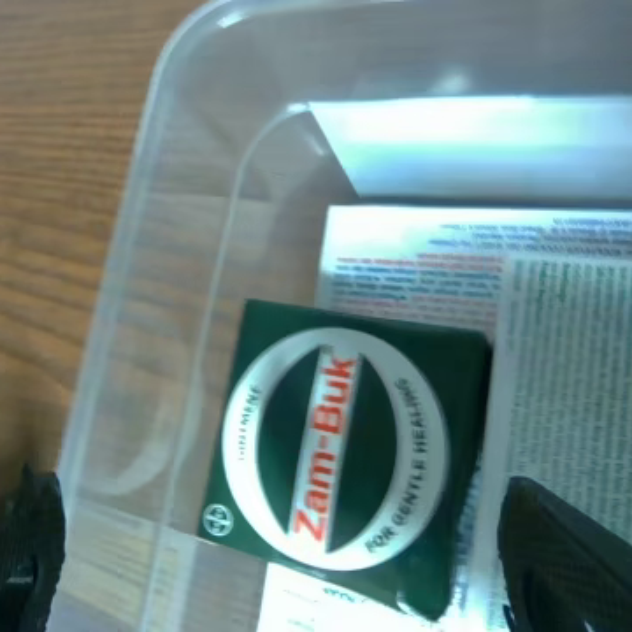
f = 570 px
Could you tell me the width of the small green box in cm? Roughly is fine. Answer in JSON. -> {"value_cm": 6}
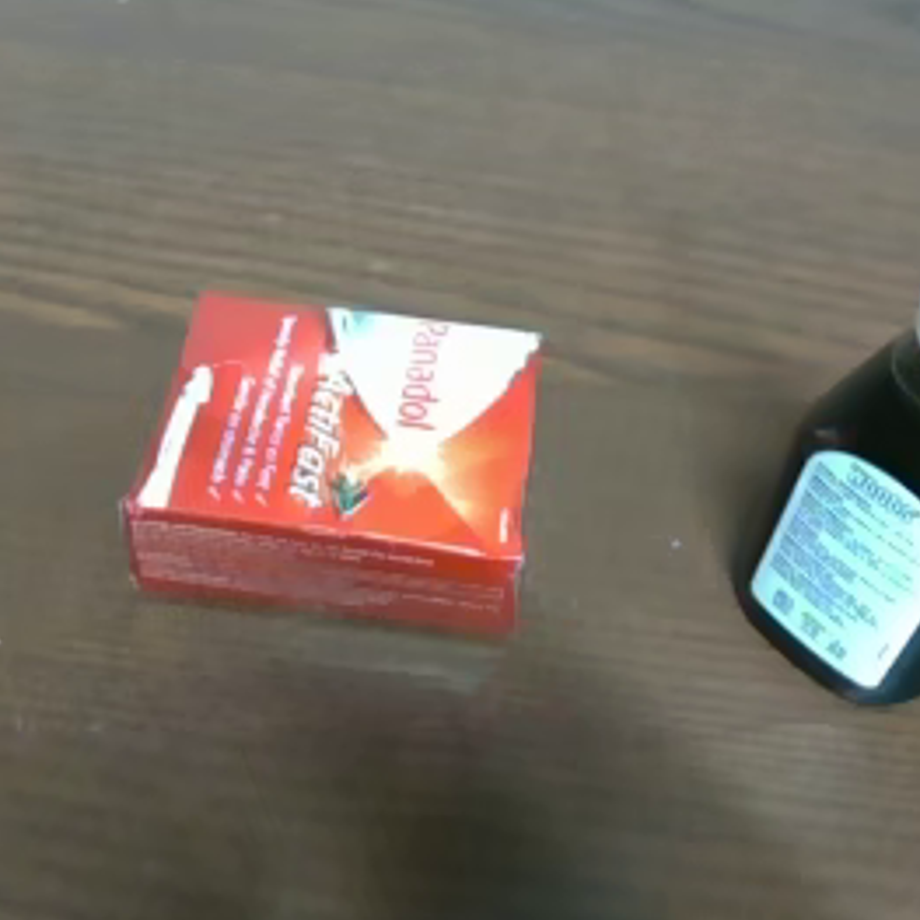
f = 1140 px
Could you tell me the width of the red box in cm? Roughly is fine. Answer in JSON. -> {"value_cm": 8}
